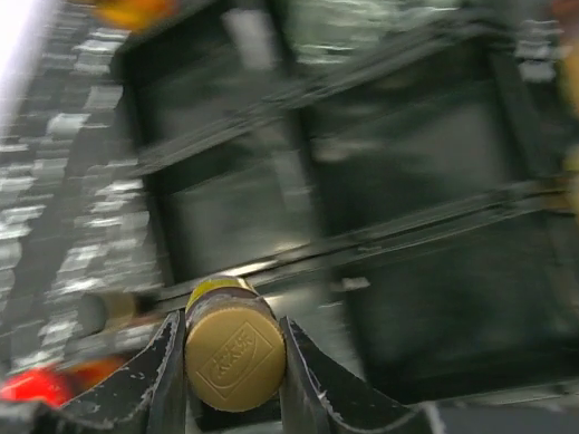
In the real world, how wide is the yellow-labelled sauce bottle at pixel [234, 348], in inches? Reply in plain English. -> The estimated width of the yellow-labelled sauce bottle at pixel [234, 348] is 1.0 inches.
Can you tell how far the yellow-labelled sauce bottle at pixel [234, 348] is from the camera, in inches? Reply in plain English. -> Measured from the camera, the yellow-labelled sauce bottle at pixel [234, 348] is 4.5 inches away.
